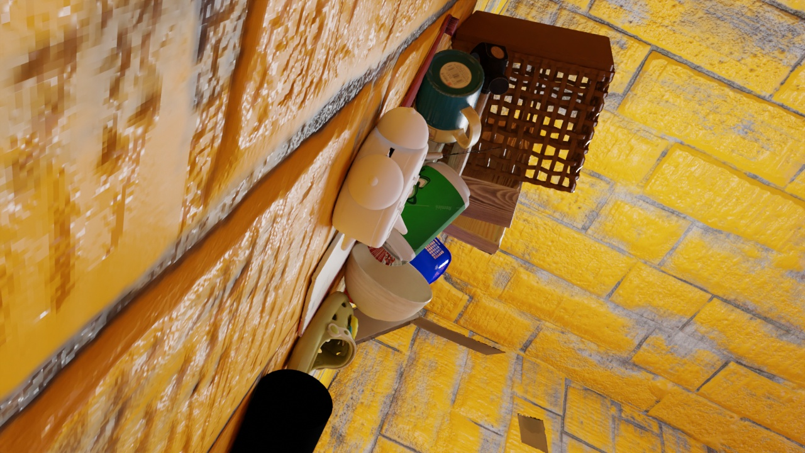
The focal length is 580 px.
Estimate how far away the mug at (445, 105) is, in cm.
78.2
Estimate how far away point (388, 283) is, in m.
0.886
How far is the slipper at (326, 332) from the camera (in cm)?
84.2
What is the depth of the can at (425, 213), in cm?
83.1
